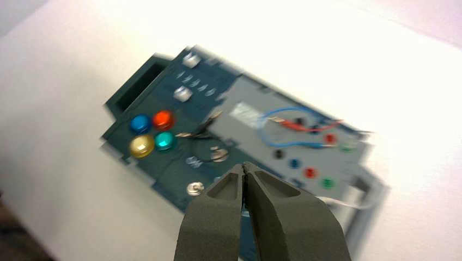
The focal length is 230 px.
The width of the red button located at (162, 119) is 0.030 m.
